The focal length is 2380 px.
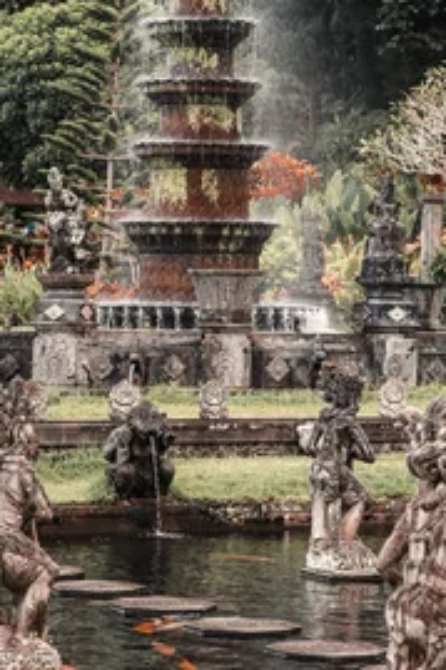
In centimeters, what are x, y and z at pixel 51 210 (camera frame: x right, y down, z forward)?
(-260, -189, 3590)

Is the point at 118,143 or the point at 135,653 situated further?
the point at 118,143

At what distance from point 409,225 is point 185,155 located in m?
12.1

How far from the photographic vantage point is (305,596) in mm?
18931

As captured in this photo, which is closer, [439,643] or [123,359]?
[439,643]

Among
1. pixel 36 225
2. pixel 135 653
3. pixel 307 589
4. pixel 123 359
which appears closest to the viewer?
pixel 135 653

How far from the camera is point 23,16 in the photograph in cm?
5745

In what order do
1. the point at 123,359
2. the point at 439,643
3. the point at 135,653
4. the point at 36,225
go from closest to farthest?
the point at 439,643 → the point at 135,653 → the point at 123,359 → the point at 36,225

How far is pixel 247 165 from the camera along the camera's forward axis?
124 ft

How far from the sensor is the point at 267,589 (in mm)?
19329

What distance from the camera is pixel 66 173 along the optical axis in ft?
182

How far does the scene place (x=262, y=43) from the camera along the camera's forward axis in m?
64.8

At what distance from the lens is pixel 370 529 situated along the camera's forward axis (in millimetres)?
23608

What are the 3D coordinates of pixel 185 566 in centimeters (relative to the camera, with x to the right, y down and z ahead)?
(-33, 202, 2076)

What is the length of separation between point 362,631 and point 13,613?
132 inches

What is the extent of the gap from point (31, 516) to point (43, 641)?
829mm

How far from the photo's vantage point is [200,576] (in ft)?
65.8

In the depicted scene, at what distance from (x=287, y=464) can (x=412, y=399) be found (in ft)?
19.3

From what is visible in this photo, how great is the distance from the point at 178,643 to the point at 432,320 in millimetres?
20024

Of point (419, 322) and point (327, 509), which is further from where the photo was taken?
point (419, 322)

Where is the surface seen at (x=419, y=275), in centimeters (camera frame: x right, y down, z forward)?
(356, -108, 4307)

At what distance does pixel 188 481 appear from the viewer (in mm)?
24453

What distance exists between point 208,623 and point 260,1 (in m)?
44.9
